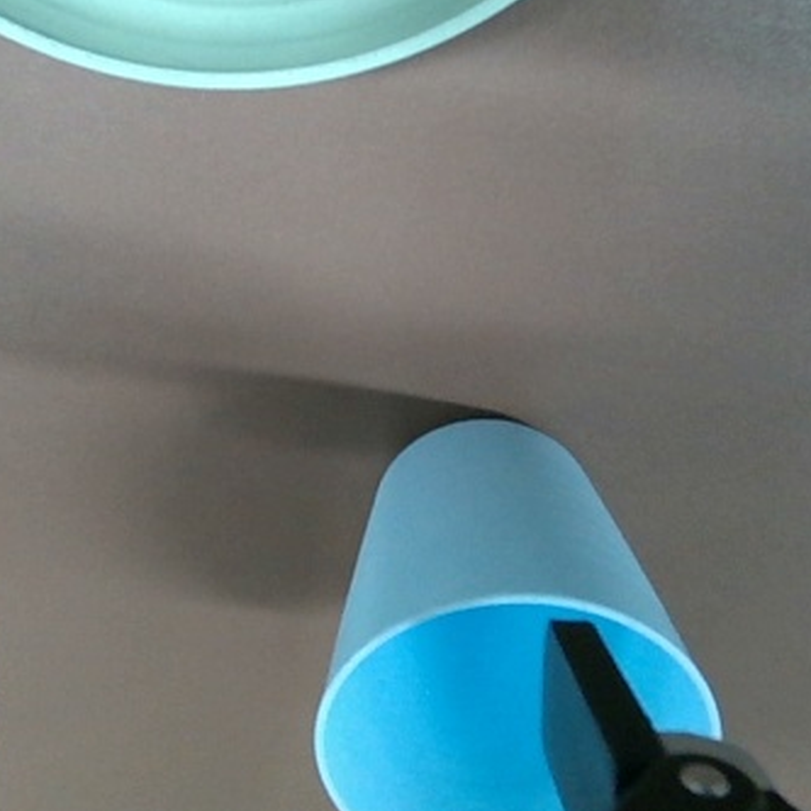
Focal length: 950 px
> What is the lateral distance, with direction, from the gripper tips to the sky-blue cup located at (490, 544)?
Right: 42 millimeters.
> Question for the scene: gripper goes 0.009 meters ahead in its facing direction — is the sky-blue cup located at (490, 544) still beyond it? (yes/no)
Yes.
